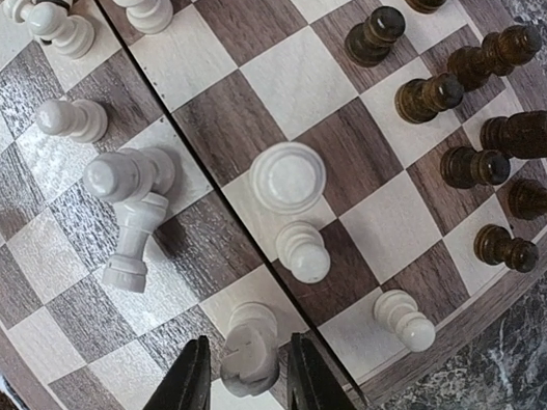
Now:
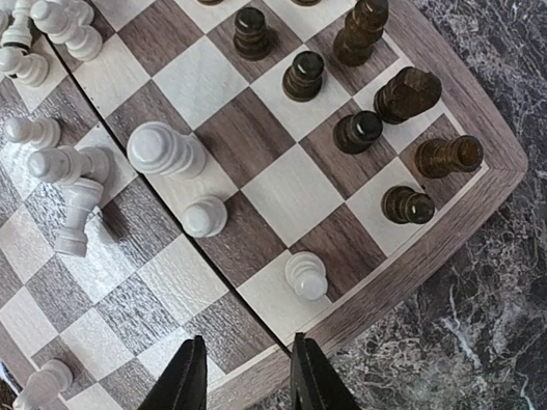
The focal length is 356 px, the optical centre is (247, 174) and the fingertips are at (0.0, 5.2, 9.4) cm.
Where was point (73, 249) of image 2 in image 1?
[132, 285]
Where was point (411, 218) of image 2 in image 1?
[516, 265]
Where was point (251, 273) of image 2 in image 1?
[338, 311]
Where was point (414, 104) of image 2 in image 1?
[541, 150]
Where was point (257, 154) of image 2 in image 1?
[362, 178]
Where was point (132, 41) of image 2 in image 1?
[214, 17]
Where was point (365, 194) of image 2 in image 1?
[462, 231]
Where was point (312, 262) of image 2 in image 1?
[409, 304]
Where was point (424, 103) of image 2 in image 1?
out of view
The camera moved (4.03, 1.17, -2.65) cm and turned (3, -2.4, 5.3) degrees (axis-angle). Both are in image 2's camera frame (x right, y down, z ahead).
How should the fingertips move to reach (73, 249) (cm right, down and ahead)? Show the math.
In image 1: (132, 285)
Lens distortion: too large to triangulate
Estimated depth ≈ 12.3 cm
Right of the camera ≈ -6.7 cm
Down from the camera ≈ 2.9 cm
From the fingertips = (right, down, depth) − fingertips = (-6.7, 2.9, 12.3) − (0.0, 5.2, 9.4) = (-6.7, -2.3, 2.9) cm
Between the fingers? no
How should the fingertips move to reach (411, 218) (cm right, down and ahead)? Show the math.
In image 1: (516, 265)
Lens distortion: too large to triangulate
Estimated depth ≈ 11.4 cm
Right of the camera ≈ 5.7 cm
Down from the camera ≈ 1.5 cm
From the fingertips = (right, down, depth) − fingertips = (5.7, 1.5, 11.4) − (0.0, 5.2, 9.4) = (5.7, -3.7, 2.0) cm
Between the fingers? no
